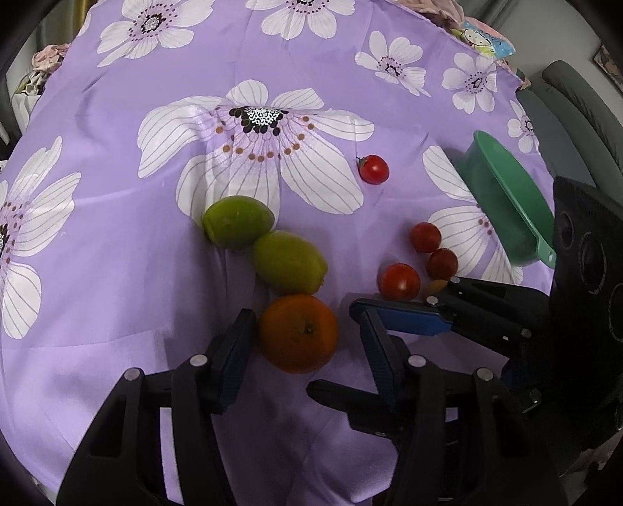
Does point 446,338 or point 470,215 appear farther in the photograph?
point 470,215

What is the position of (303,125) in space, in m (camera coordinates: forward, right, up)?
(0.195, -0.008, 0.118)

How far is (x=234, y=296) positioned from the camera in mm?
135

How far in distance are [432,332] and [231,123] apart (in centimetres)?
21.1

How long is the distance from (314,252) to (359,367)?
0.079 m

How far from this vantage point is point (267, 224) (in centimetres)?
14.8

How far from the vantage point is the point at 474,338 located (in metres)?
0.108

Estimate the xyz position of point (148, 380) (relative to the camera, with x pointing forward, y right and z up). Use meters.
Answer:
(0.062, -0.059, -0.045)

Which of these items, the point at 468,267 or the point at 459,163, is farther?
the point at 459,163

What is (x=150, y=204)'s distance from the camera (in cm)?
13.3

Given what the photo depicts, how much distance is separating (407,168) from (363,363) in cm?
20.5

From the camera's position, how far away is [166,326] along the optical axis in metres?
0.099

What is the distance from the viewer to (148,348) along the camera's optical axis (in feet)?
0.313

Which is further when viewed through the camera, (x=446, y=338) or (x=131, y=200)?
(x=446, y=338)

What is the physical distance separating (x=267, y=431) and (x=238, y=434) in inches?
0.69

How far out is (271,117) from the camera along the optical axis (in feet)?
0.601

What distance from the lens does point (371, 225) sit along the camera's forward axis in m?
0.197

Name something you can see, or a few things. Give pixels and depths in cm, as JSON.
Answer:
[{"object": "purple flowered cloth", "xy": [117, 296], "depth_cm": 10.8}, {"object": "round orange mandarin", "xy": [299, 339], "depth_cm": 10.4}]
